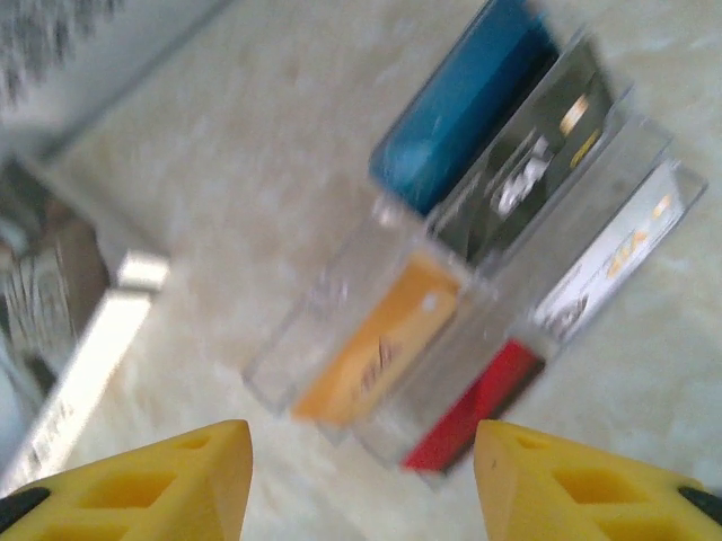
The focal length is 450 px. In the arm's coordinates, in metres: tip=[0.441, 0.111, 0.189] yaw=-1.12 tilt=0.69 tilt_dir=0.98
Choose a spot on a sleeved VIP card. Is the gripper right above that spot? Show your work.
Sleeved VIP card: at (555, 129)
Spot straight below the gripper: (464, 381)
Offset right in the picture ≈ 0.046 m
Offset up in the picture ≈ 0.103 m
Picture right, in the arm's axes = (cos(yaw), sin(yaw)) = (cos(-1.12), sin(-1.12)) = (0.436, -0.900)
Picture up, in the arm's axes = (-sin(yaw), cos(yaw)) = (0.900, 0.436)
Move = offset right · picture right + offset up · picture up = 0.046 · (0.436, -0.900) + 0.103 · (0.900, 0.436) = (0.113, 0.004) m
Goal = tip + move = (0.441, 0.111) + (0.113, 0.004) = (0.554, 0.115) m
Length of the move = √(0.113² + 0.004²) = 0.113 m
Lined up (within 0.02 m)? 0.113 ≥ 0.02, so no
